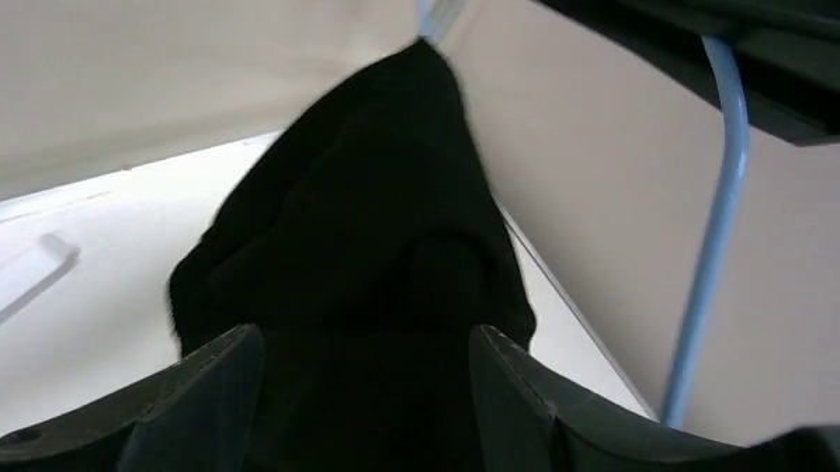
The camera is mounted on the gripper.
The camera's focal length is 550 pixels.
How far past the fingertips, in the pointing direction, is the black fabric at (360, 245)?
Around 8.4 cm.

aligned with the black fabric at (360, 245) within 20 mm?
No.

